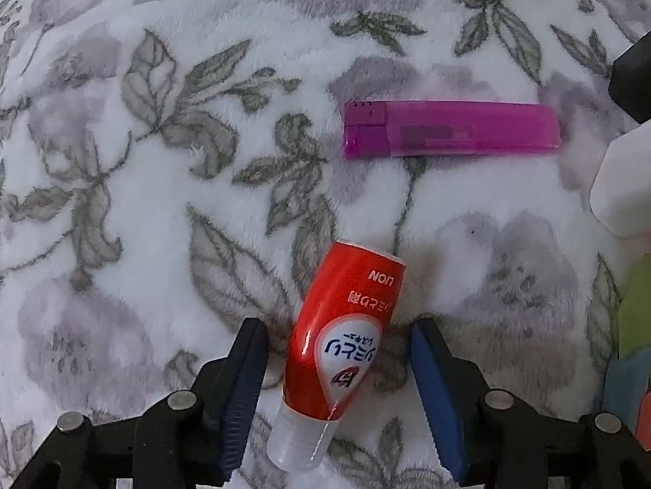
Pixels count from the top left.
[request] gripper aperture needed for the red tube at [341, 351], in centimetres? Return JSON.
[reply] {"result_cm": 2.4}
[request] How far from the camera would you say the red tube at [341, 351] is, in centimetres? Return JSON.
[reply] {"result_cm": 10.3}
